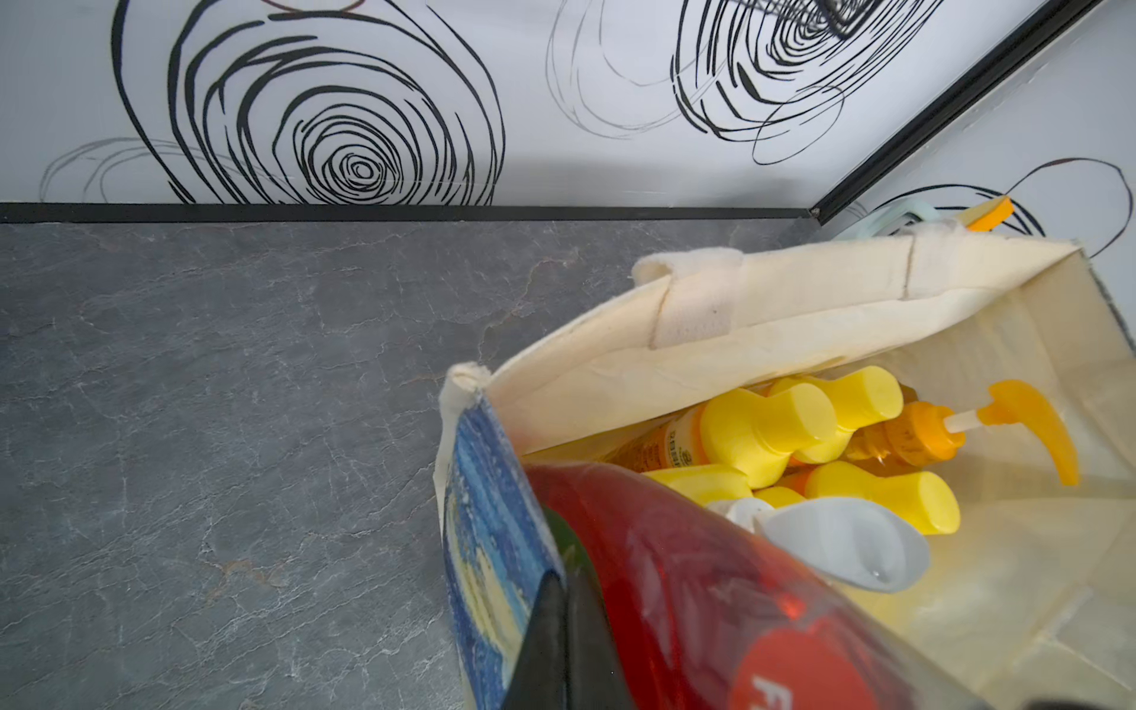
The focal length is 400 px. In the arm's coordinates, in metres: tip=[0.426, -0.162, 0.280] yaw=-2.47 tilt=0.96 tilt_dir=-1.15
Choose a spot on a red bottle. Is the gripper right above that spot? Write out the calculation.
Red bottle: pixel (735, 632)
Going straight down, the gripper lands at: (564, 584)
Error right in the image: about 0.017 m
Error up in the image: about -0.006 m
Image right, in the arm's axes = (cos(yaw), sin(yaw)) = (cos(-2.47), sin(-2.47)) = (-0.783, -0.622)
Image up, in the arm's axes = (-sin(yaw), cos(yaw)) = (0.622, -0.783)
Move = error right * image right + error up * image up = 0.017 * (-0.783, -0.622) + (-0.006) * (0.622, -0.783) = (-0.017, -0.006) m
New position = tip + move = (0.426, -0.162) + (-0.017, -0.006) = (0.409, -0.168) m
Distance to move = sqrt((-0.017)^2 + (-0.006)^2) = 0.018 m
Lined up (within 0.02 m)? 0.018 < 0.02, so yes
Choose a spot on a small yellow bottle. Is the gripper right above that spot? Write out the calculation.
Small yellow bottle: pixel (917, 496)
Going straight down, the gripper lands at: (564, 584)
Error right in the image: about 0.192 m
Error up in the image: about 0.030 m
Image right, in the arm's axes = (cos(yaw), sin(yaw)) = (cos(-2.47), sin(-2.47)) = (-0.783, -0.622)
Image up, in the arm's axes = (-sin(yaw), cos(yaw)) = (0.622, -0.783)
Move = error right * image right + error up * image up = 0.192 * (-0.783, -0.622) + 0.030 * (0.622, -0.783) = (-0.132, -0.143) m
New position = tip + move = (0.426, -0.162) + (-0.132, -0.143) = (0.294, -0.305) m
Distance to move = sqrt((-0.132)^2 + (-0.143)^2) = 0.195 m
Lined up (within 0.02 m)? 0.195 >= 0.02, so no
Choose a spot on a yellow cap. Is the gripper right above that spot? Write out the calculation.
Yellow cap: pixel (712, 481)
Going straight down, the gripper lands at: (564, 584)
Error right in the image: about 0.092 m
Error up in the image: about 0.035 m
Image right, in the arm's axes = (cos(yaw), sin(yaw)) = (cos(-2.47), sin(-2.47)) = (-0.783, -0.622)
Image up, in the arm's axes = (-sin(yaw), cos(yaw)) = (0.622, -0.783)
Move = error right * image right + error up * image up = 0.092 * (-0.783, -0.622) + 0.035 * (0.622, -0.783) = (-0.050, -0.085) m
New position = tip + move = (0.426, -0.162) + (-0.050, -0.085) = (0.376, -0.247) m
Distance to move = sqrt((-0.050)^2 + (-0.085)^2) = 0.099 m
Lined up (within 0.02 m)? 0.099 >= 0.02, so no
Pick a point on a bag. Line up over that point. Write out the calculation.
Bag: pixel (956, 306)
Going straight down, the gripper lands at: (564, 584)
Error right in the image: about 0.247 m
Error up in the image: about 0.129 m
Image right, in the arm's axes = (cos(yaw), sin(yaw)) = (cos(-2.47), sin(-2.47)) = (-0.783, -0.622)
Image up, in the arm's axes = (-sin(yaw), cos(yaw)) = (0.622, -0.783)
Move = error right * image right + error up * image up = 0.247 * (-0.783, -0.622) + 0.129 * (0.622, -0.783) = (-0.113, -0.255) m
New position = tip + move = (0.426, -0.162) + (-0.113, -0.255) = (0.313, -0.417) m
Distance to move = sqrt((-0.113)^2 + (-0.255)^2) = 0.279 m
Lined up already (within 0.02 m)? 0.279 >= 0.02, so no
